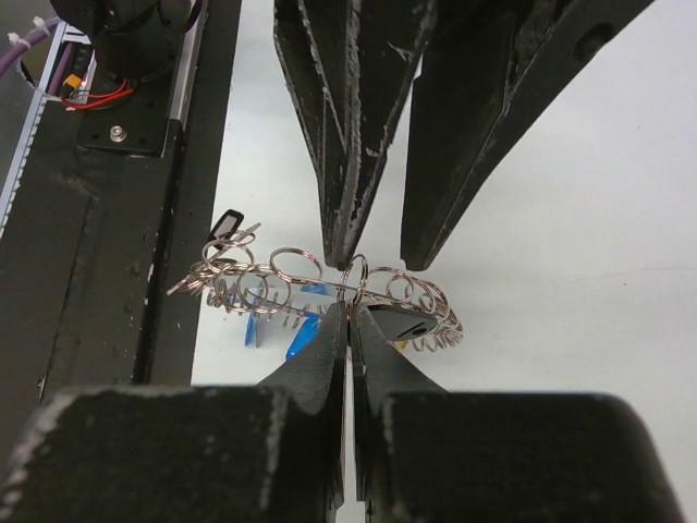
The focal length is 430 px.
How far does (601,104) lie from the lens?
49.7 centimetres

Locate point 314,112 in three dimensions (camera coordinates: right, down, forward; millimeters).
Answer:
(-12, -47, 131)

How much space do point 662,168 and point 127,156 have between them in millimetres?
563

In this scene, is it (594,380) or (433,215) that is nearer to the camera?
(433,215)

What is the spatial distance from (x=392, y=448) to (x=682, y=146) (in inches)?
24.40

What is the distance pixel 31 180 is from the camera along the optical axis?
354 mm

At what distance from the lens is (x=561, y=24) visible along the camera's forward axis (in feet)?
0.319

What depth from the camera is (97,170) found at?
366 mm

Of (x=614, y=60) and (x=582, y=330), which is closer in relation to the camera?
(x=582, y=330)

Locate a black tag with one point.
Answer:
[398,324]

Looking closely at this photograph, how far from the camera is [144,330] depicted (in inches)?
13.15

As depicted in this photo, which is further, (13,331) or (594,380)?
(594,380)

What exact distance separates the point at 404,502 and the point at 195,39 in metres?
0.492

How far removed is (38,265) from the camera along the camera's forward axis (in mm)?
333

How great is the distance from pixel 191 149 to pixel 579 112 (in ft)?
1.405

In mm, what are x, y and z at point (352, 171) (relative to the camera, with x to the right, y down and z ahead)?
(0, -26, 120)

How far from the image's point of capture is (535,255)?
0.417 meters

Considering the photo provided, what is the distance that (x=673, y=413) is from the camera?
38.8 cm
